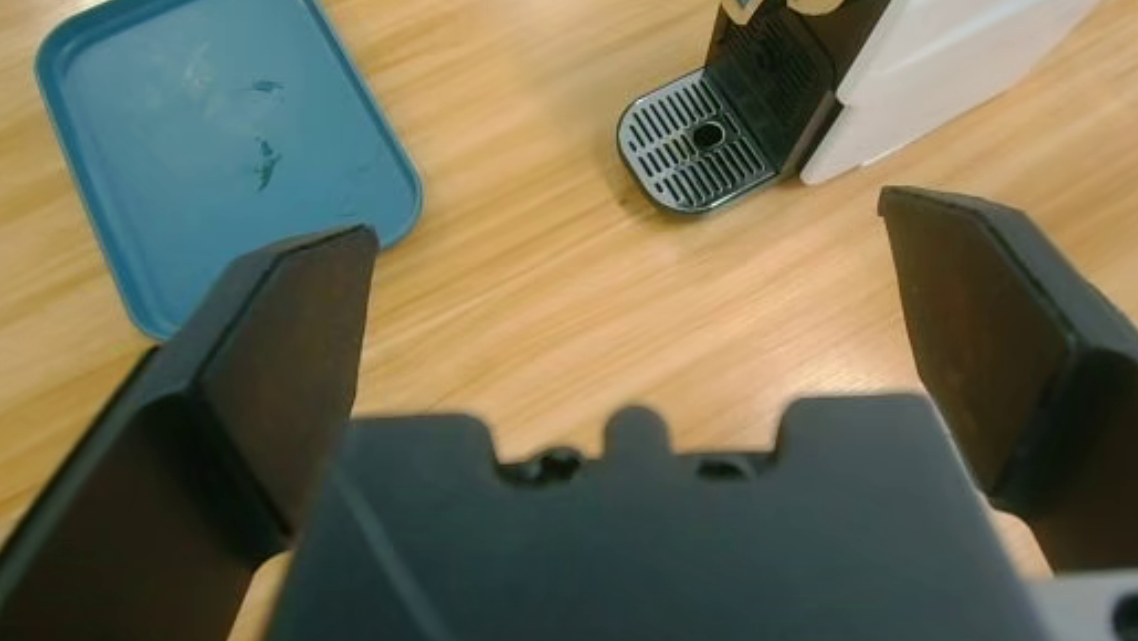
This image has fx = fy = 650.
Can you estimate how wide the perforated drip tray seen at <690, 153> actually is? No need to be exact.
About 73 mm, judging by the image.
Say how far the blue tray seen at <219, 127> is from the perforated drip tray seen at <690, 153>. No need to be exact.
Somewhere around 288 mm.
